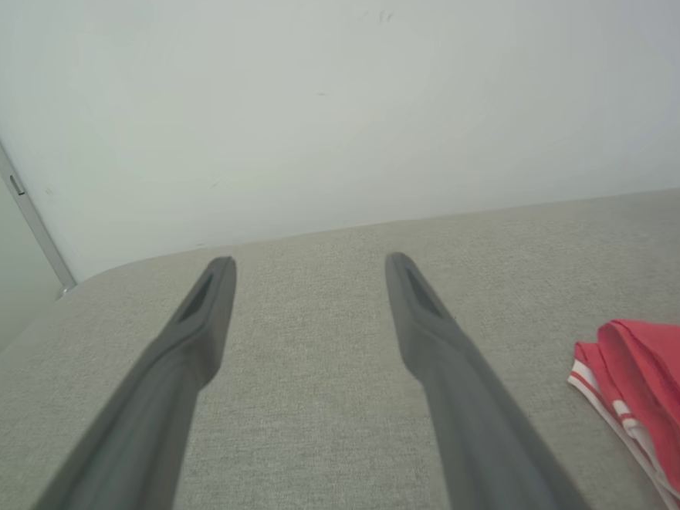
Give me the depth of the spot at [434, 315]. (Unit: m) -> 0.084 m
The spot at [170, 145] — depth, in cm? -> 62.4 cm
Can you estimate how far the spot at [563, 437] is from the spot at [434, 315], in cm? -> 18.8 cm
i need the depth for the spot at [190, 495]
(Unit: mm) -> 215 mm
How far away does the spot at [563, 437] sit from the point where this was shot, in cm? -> 21.3 cm
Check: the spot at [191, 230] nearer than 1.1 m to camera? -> yes
